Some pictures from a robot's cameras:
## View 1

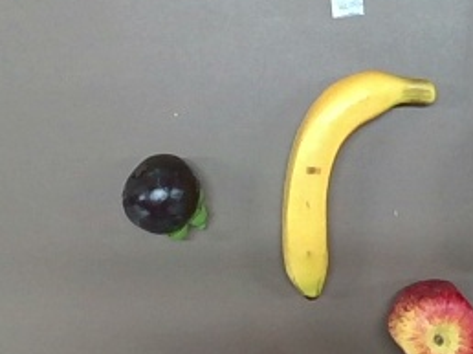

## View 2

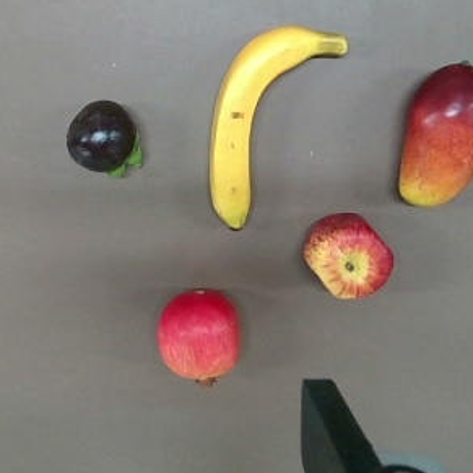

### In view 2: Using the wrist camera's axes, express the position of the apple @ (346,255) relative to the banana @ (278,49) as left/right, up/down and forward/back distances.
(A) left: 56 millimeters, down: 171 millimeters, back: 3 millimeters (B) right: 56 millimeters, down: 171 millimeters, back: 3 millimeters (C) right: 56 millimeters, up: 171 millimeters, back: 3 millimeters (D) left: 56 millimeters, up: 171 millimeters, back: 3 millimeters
B

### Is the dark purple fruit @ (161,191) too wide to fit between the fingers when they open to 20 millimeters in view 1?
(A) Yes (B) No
A

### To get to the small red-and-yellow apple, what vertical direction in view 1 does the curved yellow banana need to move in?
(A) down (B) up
A

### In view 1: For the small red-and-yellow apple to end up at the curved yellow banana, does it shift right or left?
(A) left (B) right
A

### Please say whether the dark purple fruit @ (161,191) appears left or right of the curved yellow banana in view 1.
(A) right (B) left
B

